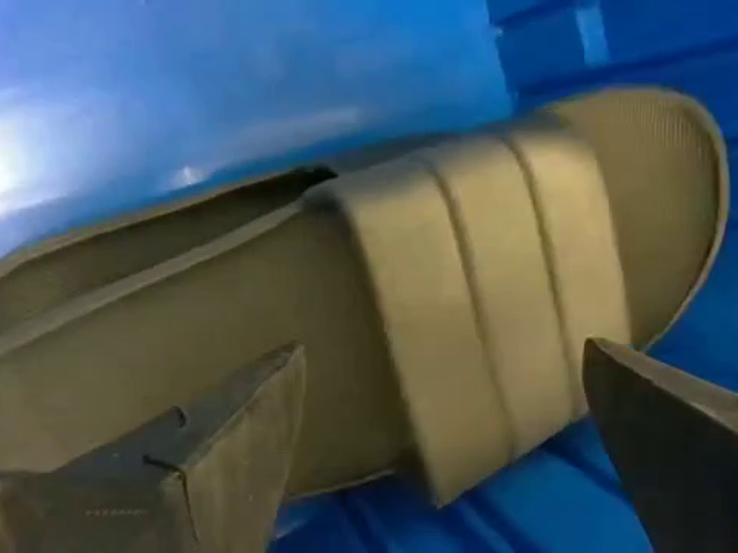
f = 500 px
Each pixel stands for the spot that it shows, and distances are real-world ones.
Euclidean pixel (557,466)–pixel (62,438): 143 mm.
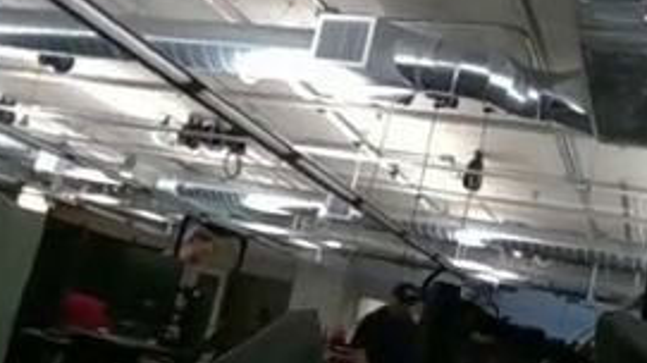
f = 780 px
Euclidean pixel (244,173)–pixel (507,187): 1989 mm.
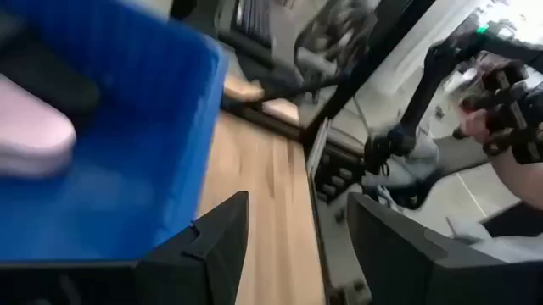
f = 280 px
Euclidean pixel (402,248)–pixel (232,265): 47 mm.
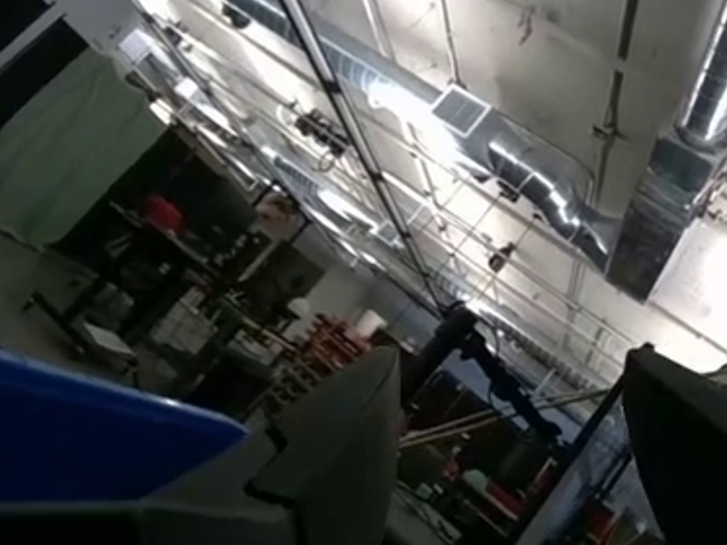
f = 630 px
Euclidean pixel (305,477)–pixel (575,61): 3445 mm.
